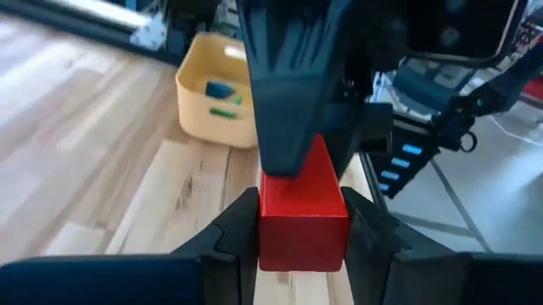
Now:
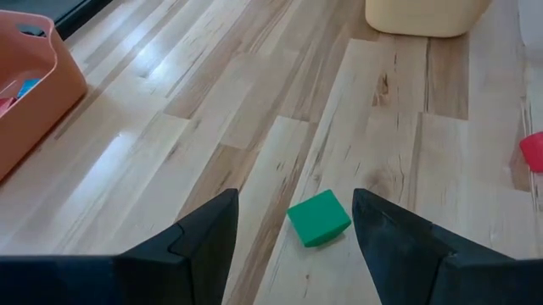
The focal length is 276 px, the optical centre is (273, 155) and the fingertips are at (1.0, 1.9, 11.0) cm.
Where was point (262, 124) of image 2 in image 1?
[44, 234]
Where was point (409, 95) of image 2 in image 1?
[208, 198]
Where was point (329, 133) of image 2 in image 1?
[127, 240]
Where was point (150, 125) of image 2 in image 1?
out of view
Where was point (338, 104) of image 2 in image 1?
[141, 208]
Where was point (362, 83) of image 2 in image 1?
[168, 187]
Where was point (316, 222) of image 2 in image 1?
out of view
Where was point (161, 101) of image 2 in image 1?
out of view
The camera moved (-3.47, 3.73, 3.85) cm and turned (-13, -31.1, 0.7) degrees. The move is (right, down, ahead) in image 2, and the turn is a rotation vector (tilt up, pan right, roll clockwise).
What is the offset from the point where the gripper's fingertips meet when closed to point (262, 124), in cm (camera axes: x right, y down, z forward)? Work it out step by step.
Same point in image 1: (44, 234)
Lens distortion: small
With the camera's turn undone = (44, 234) rotated by (13, 31.1, -0.7) degrees = (235, 160)
Shift in y = 160 − 124 = 36 px
Pixels from centre = 160 − 155 = 5 px
Depth = (focal length × move down − pixels from centre × move ahead) ÷ shift = (276 × 3.73 − 5 × 3.85) ÷ 36 = (1029.48 − 19.25) ÷ 36 = 1010.23 ÷ 36 = 28.1 cm
Right of the camera = (x − centre x) × depth ÷ focal length = (262 − 273) × 28.1 ÷ 276 = -1.1 cm
Down from the camera = (y − centre y) × depth ÷ focal length = (124 − 155) × 28.1 ÷ 276 = -3.2 cm
From the fingertips = (right, down, depth) − fingertips = (-1.1, -3.2, 28.1) − (1.0, 1.9, 11.0) = (-2.1, -5.1, 17.1) cm
Between the fingers? no
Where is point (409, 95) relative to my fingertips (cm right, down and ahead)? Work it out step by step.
Same point in image 1: (208, 198)
Lens distortion: small
With the camera's turn undone = (208, 198) rotated by (13, 31.1, -0.7) degrees = (363, 134)
Shift in x = 363 − 409 = -46 px
Pixels from centre = 363 − 273 = 90 px
Depth = (focal length × move right − pixels from centre × move ahead) ÷ shift = (276 × (-3.47) − 90 × 3.85) ÷ (-46) = (-957.72 − 346.5) ÷ (-46) = -1304.22 ÷ (-46) = 28.4 cm
Right of the camera ≈ 14.1 cm
Down from the camera ≈ -6.2 cm
From the fingertips = (right, down, depth) − fingertips = (14.1, -6.2, 28.4) − (1.0, 1.9, 11.0) = (13.1, -8.1, 17.4) cm
Between the fingers? no
